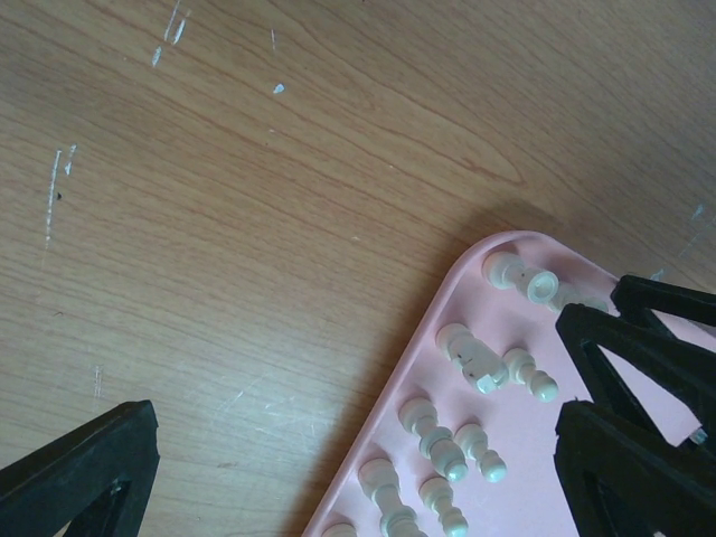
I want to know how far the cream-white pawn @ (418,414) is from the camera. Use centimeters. 19.5 cm.
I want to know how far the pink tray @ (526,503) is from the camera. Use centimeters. 24.3 cm.
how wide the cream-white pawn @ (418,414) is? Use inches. 0.6 in.
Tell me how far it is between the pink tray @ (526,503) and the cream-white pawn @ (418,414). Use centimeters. 10.6 cm.
